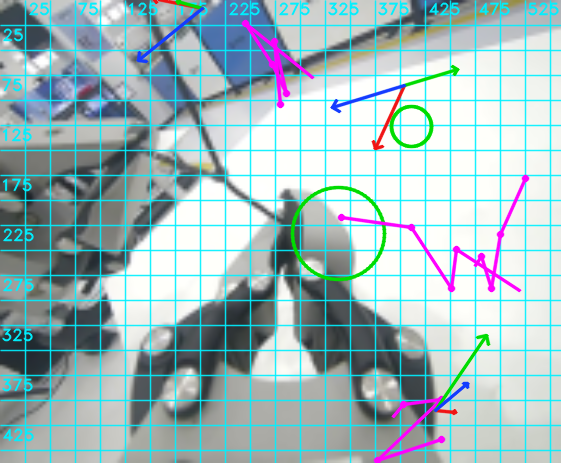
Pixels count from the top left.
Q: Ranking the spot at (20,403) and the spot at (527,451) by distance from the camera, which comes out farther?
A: the spot at (20,403)
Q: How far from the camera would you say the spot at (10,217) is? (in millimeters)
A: approximately 125 mm
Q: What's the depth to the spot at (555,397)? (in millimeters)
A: approximately 123 mm
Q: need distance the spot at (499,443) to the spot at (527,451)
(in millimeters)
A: approximately 11 mm
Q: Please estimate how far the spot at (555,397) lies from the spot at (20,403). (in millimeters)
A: approximately 2365 mm
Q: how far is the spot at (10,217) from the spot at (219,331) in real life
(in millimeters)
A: approximately 119 mm
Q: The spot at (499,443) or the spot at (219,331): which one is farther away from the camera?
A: the spot at (499,443)
